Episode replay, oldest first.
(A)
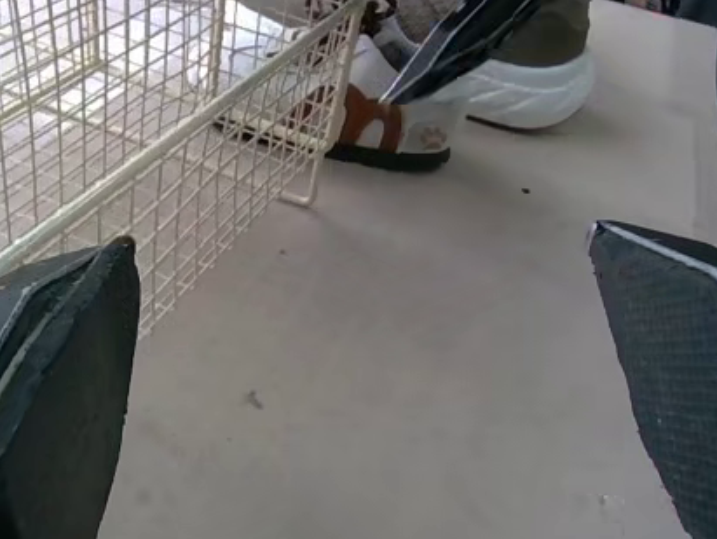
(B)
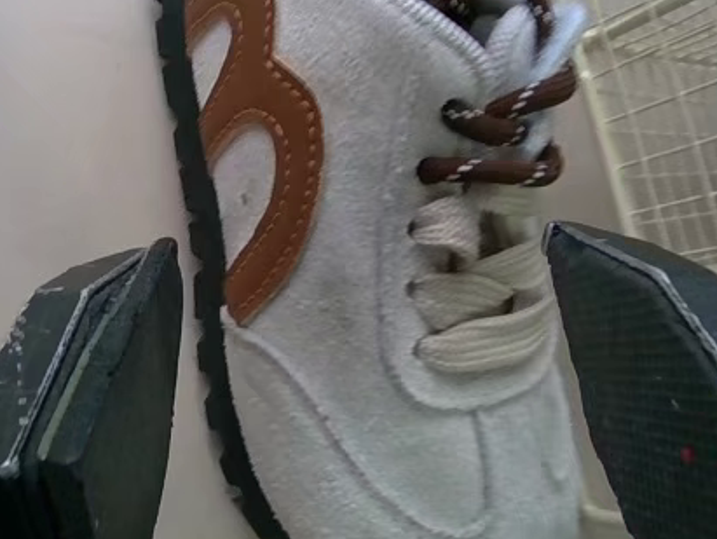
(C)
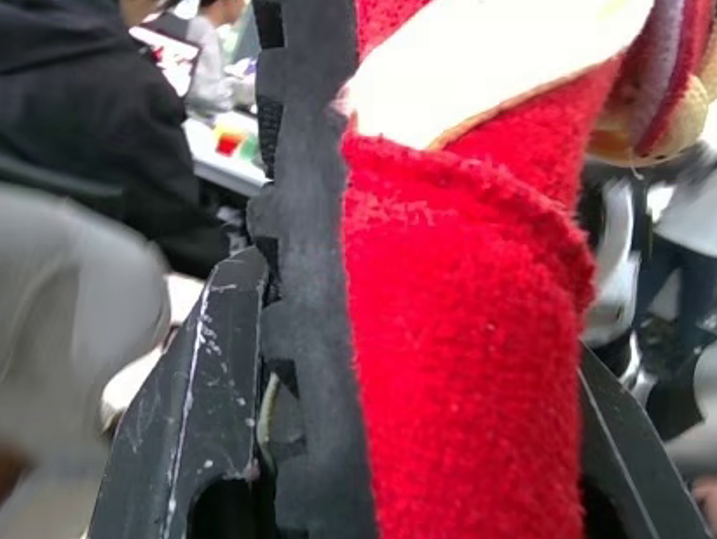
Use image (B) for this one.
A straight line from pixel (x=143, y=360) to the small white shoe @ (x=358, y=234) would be seven centimetres long.
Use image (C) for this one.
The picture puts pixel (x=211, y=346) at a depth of seven centimetres.
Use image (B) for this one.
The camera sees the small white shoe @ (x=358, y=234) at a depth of fourteen centimetres.
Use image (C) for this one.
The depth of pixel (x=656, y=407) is thirty-six centimetres.
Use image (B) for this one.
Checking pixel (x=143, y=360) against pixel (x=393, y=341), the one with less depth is pixel (x=143, y=360).
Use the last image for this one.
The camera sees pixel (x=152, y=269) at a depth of fourteen centimetres.
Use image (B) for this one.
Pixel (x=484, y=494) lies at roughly fourteen centimetres from the camera.
